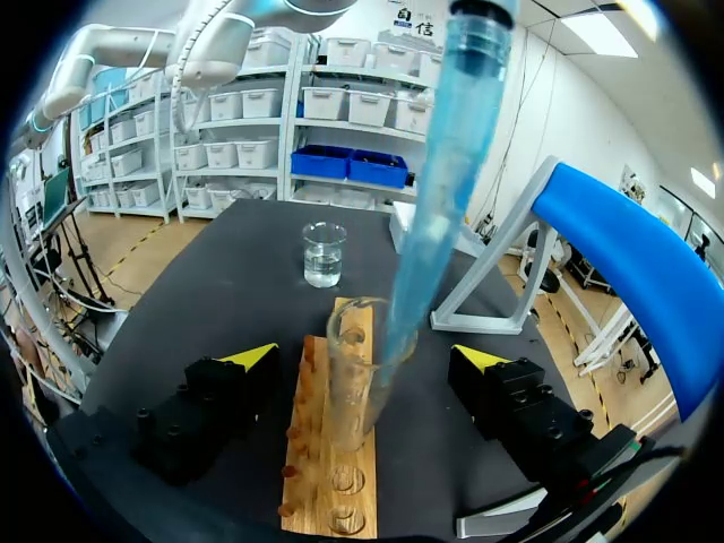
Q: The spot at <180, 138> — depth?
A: 65.7 in
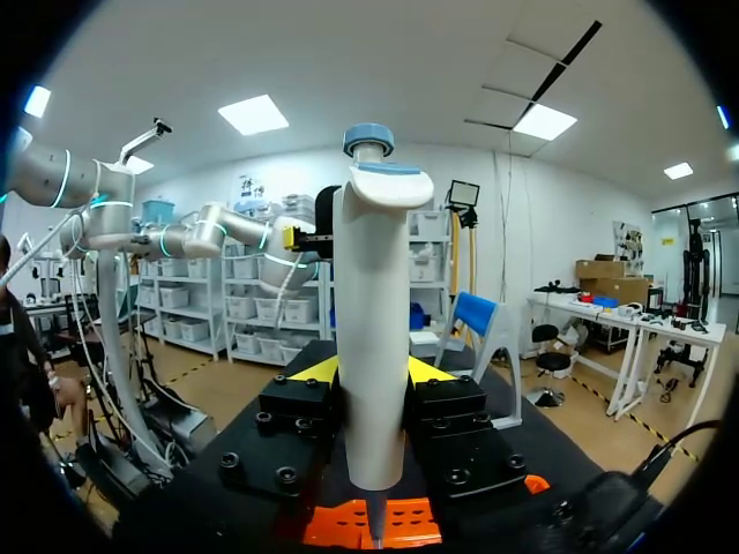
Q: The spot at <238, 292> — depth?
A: 108.7 in
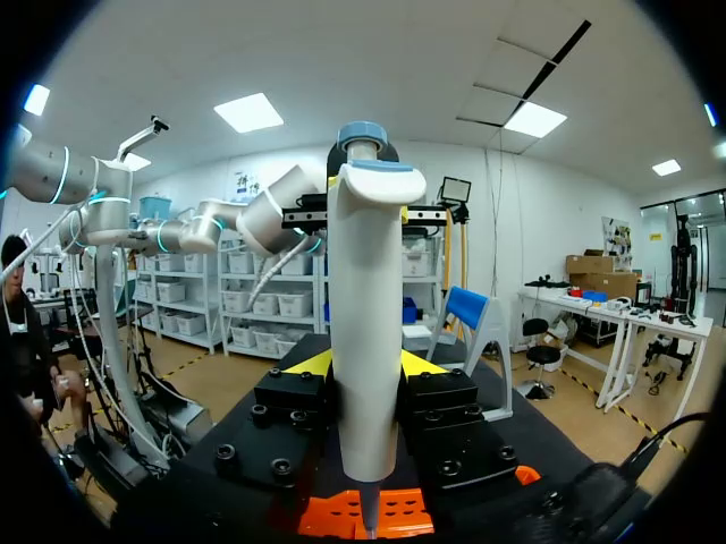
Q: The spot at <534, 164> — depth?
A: 103.5 in
